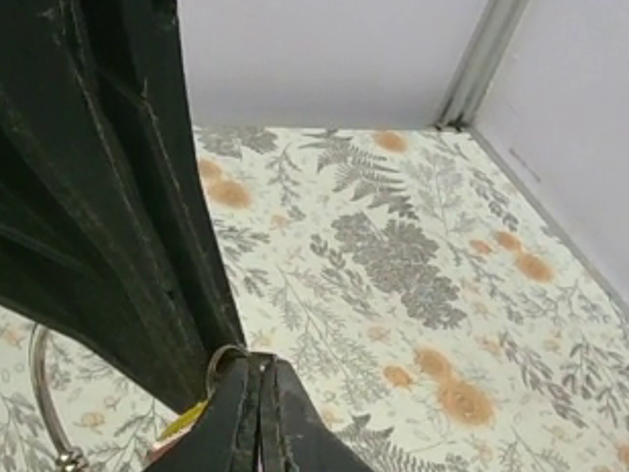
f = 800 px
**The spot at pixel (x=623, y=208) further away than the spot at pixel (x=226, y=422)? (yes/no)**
Yes.

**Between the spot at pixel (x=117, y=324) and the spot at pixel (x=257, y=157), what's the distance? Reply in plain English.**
Close to 0.634m.

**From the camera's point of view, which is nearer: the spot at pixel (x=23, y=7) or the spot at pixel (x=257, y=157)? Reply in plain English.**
The spot at pixel (x=23, y=7) is in front.

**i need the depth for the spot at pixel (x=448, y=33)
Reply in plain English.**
It's 0.940m away.

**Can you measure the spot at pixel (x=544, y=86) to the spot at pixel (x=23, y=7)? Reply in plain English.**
That's roughly 0.846m.

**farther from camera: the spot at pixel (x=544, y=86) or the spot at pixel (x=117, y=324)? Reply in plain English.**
It's the spot at pixel (x=544, y=86).

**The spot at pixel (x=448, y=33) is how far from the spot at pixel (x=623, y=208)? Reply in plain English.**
Approximately 0.288m.

